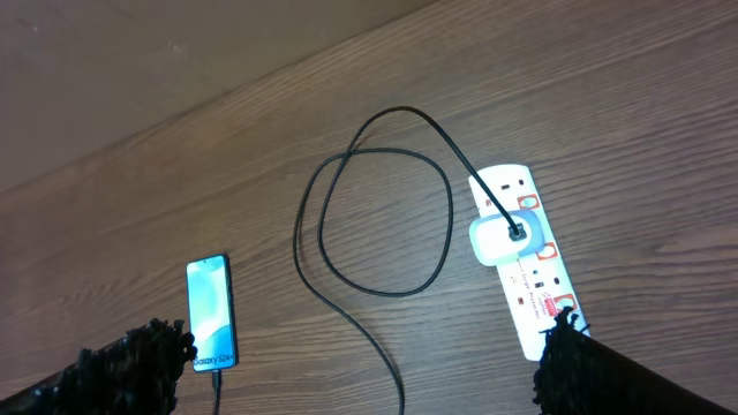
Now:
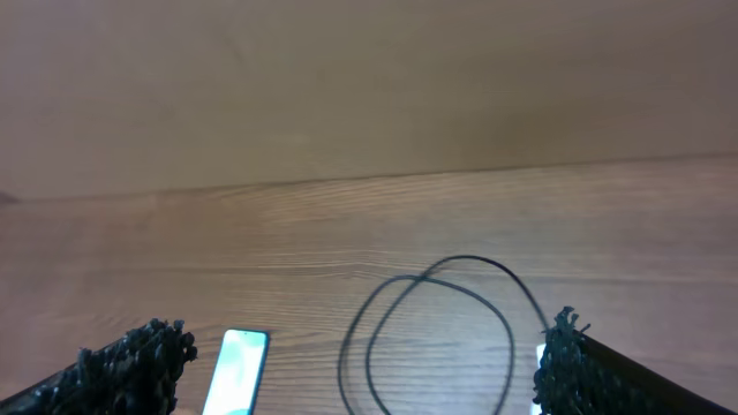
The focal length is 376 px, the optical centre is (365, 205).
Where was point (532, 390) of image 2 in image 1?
[471, 218]
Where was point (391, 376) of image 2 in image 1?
[346, 251]
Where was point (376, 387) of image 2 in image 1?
[335, 266]
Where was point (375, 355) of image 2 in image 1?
[327, 238]
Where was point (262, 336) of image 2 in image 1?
[220, 258]
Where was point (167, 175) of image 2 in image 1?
[72, 140]
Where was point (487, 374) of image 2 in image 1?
[431, 219]
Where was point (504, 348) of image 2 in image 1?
[441, 191]
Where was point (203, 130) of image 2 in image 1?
[73, 73]
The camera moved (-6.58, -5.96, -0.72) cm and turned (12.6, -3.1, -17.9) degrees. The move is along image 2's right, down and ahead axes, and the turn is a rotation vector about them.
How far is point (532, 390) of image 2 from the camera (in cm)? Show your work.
Match in image 1: (471, 218)
Lens distortion: small
With the camera's turn undone = (471, 218) rotated by (-12.6, 3.1, 17.9) degrees = (475, 340)
Disparity in x = 475 - 532 = -57 px
Pixels from centre = 475 - 365 = 110 px
Depth = (focal length * move right - pixels from centre * move ahead) / disparity = (376 * (-6.58) - 110 * (-0.72)) / (-57) = (-2474.08 - (-79.2)) / (-57) = -2394.88 / (-57) = 42.0 cm
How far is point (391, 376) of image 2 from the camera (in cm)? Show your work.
Match in image 1: (346, 251)
Lens distortion: small
With the camera's turn undone = (346, 251) rotated by (-12.6, 3.1, 17.9) degrees = (339, 332)
Disparity in x = 339 - 391 = -52 px
Pixels from centre = 339 - 365 = -26 px
Depth = (focal length * move right - pixels from centre * move ahead) / disparity = (376 * (-6.58) - (-26) * (-0.72)) / (-52) = (-2474.08 - 18.72) / (-52) = -2492.8 / (-52) = 47.9 cm
